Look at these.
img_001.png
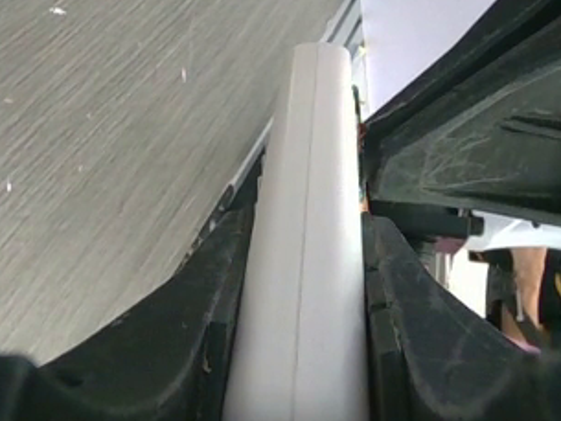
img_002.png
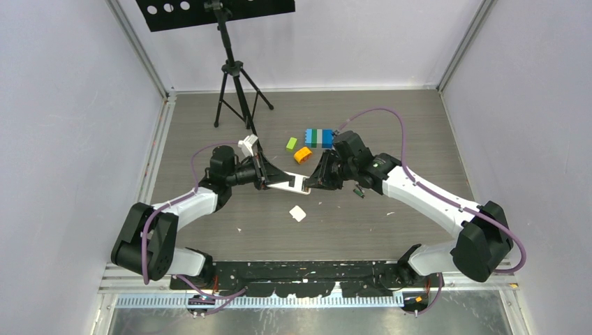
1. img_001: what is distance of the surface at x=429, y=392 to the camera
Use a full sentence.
The distance between the lens and the surface at x=429, y=392 is 6.4 cm.
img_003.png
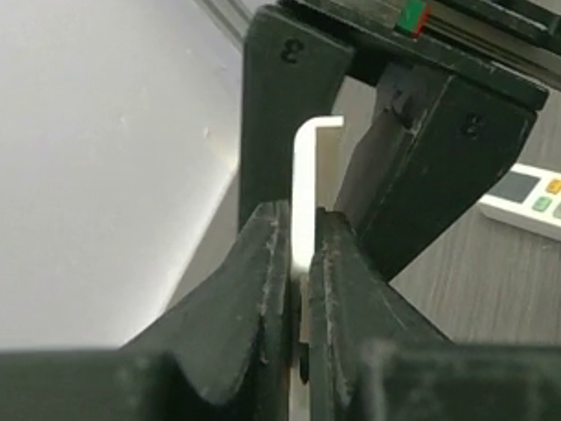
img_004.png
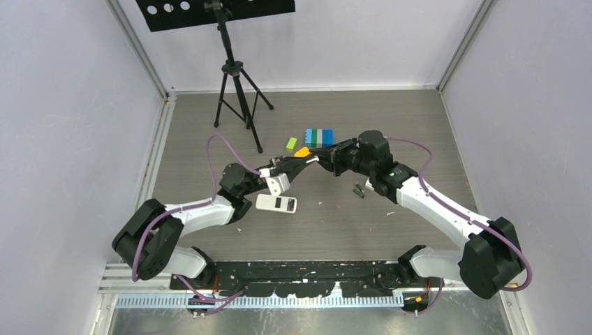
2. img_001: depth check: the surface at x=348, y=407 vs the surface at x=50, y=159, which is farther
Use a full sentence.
Comparing how far the surface at x=348, y=407 and the surface at x=50, y=159 are from the camera, the farther is the surface at x=50, y=159.
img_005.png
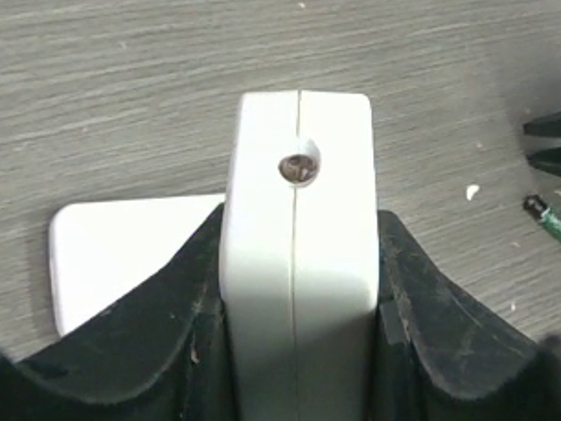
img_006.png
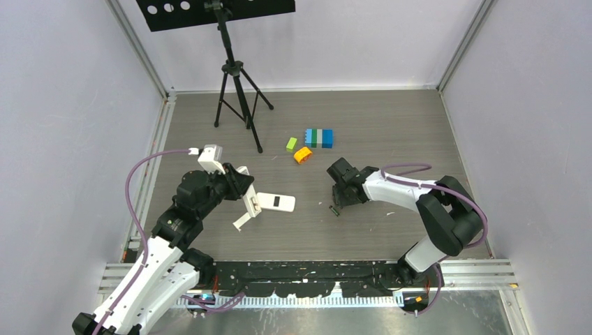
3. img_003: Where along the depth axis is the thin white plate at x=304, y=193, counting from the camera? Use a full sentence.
Judging by eye, the thin white plate at x=304, y=193 is 13.3 cm from the camera.
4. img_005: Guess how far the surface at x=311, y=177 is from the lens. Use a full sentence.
The z-distance from the camera to the surface at x=311, y=177 is 10.6 cm.
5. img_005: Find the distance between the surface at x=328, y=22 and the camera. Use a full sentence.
Seen from the camera, the surface at x=328, y=22 lies at a depth of 39.8 cm.
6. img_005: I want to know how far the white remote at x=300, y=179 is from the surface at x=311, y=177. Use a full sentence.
The actual distance between the white remote at x=300, y=179 and the surface at x=311, y=177 is close to 0.2 cm.
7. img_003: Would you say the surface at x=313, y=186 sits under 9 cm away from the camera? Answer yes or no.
no
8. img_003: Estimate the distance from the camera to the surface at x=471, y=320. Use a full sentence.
Looking through the camera, the surface at x=471, y=320 is about 47.7 cm away.
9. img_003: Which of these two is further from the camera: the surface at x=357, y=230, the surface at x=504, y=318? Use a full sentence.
Of the pair the surface at x=357, y=230 and the surface at x=504, y=318, the one farther out is the surface at x=504, y=318.
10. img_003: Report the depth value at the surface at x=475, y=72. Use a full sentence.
Along the camera's viewing axis, the surface at x=475, y=72 is 16.3 cm out.
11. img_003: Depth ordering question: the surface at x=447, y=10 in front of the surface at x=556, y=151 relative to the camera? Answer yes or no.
yes
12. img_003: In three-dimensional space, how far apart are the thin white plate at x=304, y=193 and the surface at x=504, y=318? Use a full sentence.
In the real scene, the thin white plate at x=304, y=193 and the surface at x=504, y=318 are separated by 35.5 cm, point to point.
